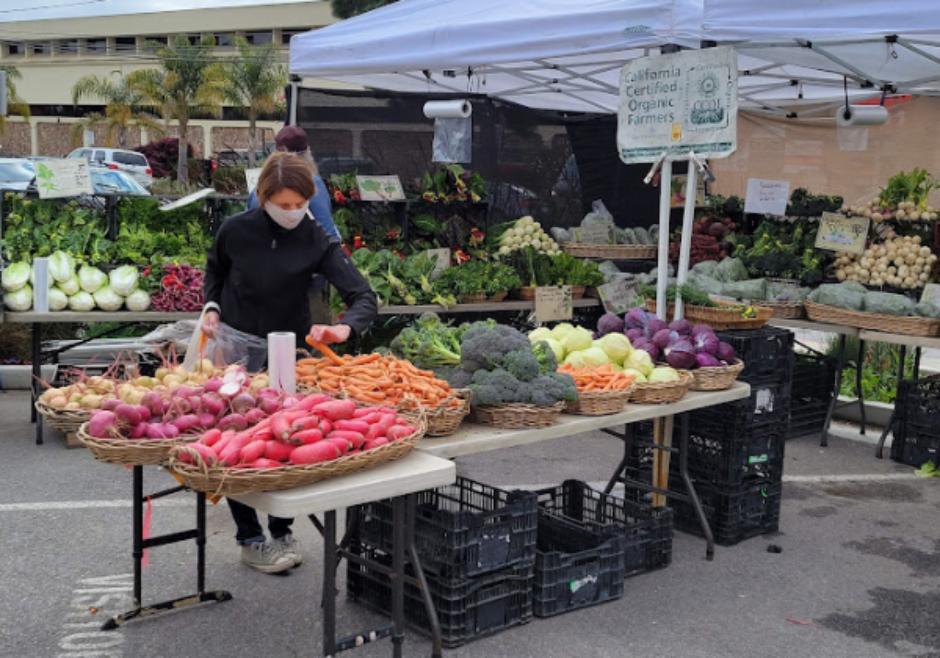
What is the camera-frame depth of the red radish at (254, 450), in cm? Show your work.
Opposite edges: (239, 460), (266, 442)
Physical size across the line of sight ≈ 9.4 cm
Size in the image = √((266 − 239)² + (460 − 442)²) = 32 px
Focal length ≈ 1020 px
Depth = focal length × physical size / size in the image = 1020 × 9.4 / 32 = 299.6 cm
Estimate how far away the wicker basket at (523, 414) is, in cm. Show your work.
Opposite edges: (470, 415), (561, 412)
Physical size across the line of sight ≈ 36.9 cm
Size in the image = √((561 − 470)² + (415 − 412)²) = 91 px
Depth = focal length × physical size / size in the image = 1020 × 36.9 / 91 = 413.6 cm
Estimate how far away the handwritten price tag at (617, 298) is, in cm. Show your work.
Opposite edges: (600, 299), (637, 285)
Physical size across the line of sight ≈ 27.0 cm
Size in the image = √((637 − 600)² + (299 − 285)²) = 40 px
Depth = focal length × physical size / size in the image = 1020 × 27.0 / 40 = 688.5 cm
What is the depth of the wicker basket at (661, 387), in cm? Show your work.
Opposite edges: (629, 399), (693, 379)
Physical size across the line of sight ≈ 30.4 cm
Size in the image = √((693 − 629)² + (399 − 379)²) = 67 px
Depth = focal length × physical size / size in the image = 1020 × 30.4 / 67 = 462.8 cm
